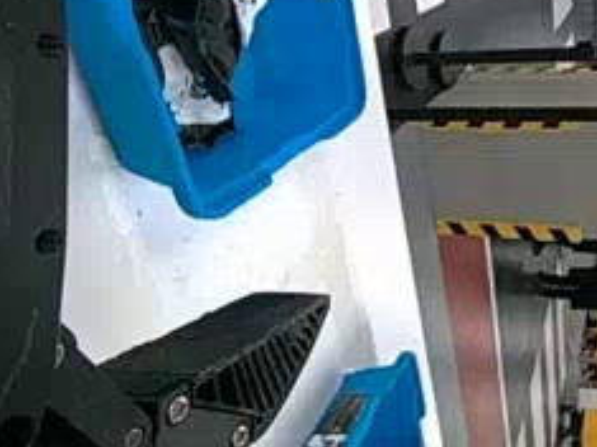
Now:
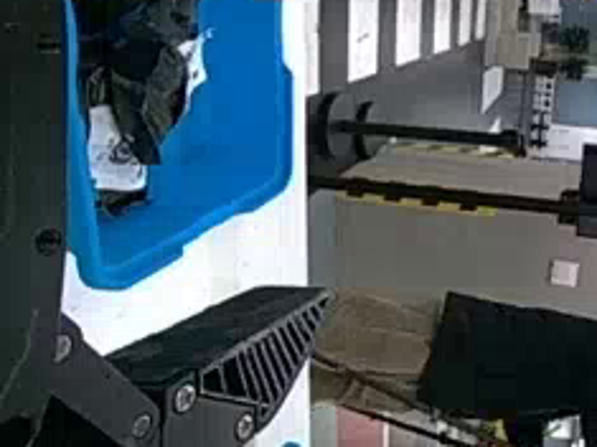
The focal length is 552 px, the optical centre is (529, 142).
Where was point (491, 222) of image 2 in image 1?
[575, 137]
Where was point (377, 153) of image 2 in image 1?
[456, 82]
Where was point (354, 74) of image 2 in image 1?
[422, 6]
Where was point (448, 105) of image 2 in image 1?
[520, 26]
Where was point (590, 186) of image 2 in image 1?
out of view
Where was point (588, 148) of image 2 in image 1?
out of view
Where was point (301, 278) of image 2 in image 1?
[394, 202]
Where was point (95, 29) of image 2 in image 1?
out of view
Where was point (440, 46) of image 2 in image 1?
out of view
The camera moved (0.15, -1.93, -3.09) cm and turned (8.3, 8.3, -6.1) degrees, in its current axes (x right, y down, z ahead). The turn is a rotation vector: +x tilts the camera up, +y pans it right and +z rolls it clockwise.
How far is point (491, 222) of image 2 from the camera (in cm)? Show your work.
In image 1: (575, 137)
Lens distortion: small
Corrected for the turn = (575, 137) rotated by (-8.3, -8.3, 6.1) degrees = (491, 218)
Shift in y = 218 - 222 = -4 px, too small to triangulate
Depth by eye ~ 268.5 cm
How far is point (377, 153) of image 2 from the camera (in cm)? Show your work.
In image 1: (456, 82)
Lens distortion: small
Corrected for the turn = (456, 82) rotated by (-8.3, -8.3, 6.1) degrees = (376, 150)
Shift in y = 150 - 153 = -3 px, too small to triangulate
Depth by eye ~ 322.8 cm
